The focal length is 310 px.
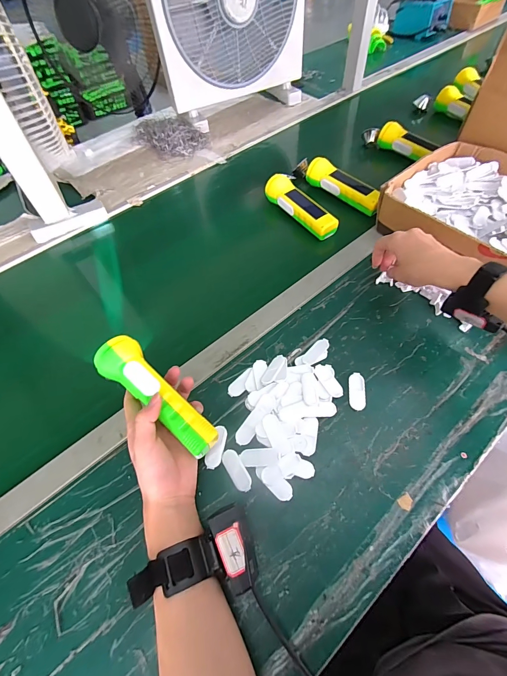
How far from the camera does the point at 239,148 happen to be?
0.769 metres

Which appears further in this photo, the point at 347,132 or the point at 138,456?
the point at 347,132

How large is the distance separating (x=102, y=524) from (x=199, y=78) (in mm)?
936

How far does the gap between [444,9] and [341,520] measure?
157.1 centimetres

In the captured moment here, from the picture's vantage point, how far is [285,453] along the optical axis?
0.371 metres

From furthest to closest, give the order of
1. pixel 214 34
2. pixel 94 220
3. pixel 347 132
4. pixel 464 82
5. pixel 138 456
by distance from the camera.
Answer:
1. pixel 347 132
2. pixel 464 82
3. pixel 214 34
4. pixel 94 220
5. pixel 138 456

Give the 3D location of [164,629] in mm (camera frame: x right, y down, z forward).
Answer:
(-75, 246, 265)

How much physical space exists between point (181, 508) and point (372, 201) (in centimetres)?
57.9

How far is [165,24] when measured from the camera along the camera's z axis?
2.177 ft

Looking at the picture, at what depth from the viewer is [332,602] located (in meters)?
0.305

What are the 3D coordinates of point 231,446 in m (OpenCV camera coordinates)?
(-0.026, 0.132, 0.384)

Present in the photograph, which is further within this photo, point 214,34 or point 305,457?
point 214,34

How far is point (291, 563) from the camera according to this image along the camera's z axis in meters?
0.323

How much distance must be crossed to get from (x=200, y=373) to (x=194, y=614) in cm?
25.3

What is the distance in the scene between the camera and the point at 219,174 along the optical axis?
0.981 meters

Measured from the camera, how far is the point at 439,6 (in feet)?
3.407

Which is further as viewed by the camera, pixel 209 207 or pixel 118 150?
pixel 209 207

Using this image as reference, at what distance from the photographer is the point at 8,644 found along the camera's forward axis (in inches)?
11.77

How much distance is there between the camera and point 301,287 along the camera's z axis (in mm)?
511

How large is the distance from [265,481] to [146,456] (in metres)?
0.139

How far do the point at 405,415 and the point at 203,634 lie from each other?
12.11 inches

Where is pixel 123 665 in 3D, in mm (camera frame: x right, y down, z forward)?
(-119, 300, 288)

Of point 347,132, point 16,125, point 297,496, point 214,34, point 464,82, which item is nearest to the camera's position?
point 297,496
